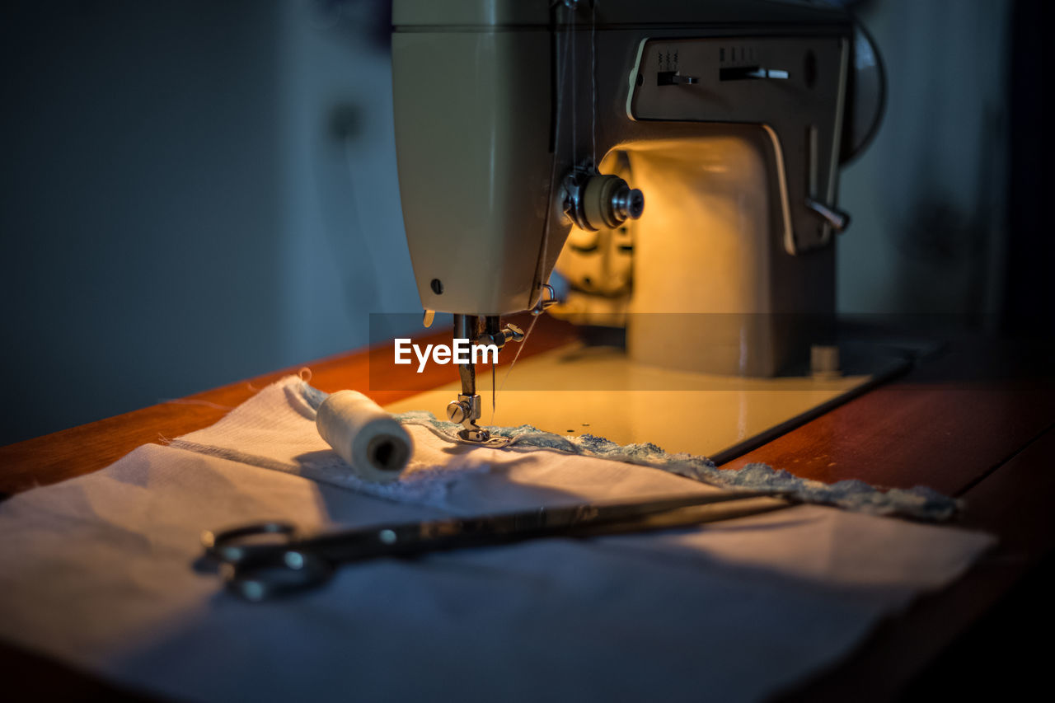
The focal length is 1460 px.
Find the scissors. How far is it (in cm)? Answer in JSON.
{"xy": [324, 555], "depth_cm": 48.4}
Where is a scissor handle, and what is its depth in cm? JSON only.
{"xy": [277, 574], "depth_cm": 47.9}
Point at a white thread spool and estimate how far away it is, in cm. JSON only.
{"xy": [364, 436], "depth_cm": 56.9}
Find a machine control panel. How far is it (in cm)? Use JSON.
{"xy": [760, 100], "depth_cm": 74.3}
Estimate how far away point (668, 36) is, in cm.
66.8
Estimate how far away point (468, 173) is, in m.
0.592
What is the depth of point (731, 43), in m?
0.713
